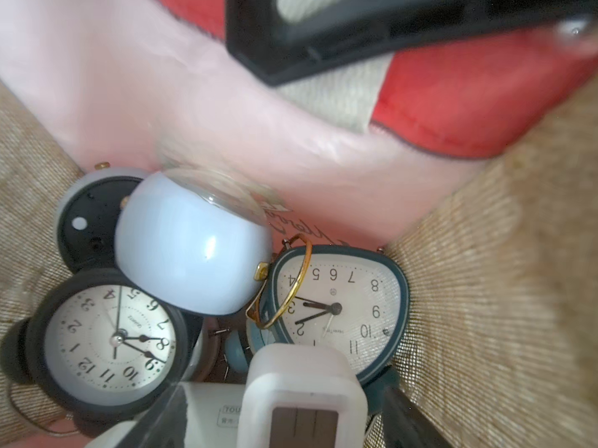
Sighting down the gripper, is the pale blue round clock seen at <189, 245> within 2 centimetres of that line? No.
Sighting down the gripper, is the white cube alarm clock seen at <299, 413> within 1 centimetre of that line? No.
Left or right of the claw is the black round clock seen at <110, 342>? Left, that's it.
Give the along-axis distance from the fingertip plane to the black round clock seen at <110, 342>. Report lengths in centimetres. Still 5.6 centimetres.
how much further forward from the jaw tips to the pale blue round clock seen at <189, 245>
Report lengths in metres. 0.060 metres along the approach axis.
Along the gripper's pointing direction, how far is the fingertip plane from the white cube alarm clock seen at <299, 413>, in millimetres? About 11 millimetres, forward only.
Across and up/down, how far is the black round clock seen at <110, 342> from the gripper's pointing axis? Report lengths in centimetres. Move 10.3 centimetres to the left and 3.6 centimetres down.
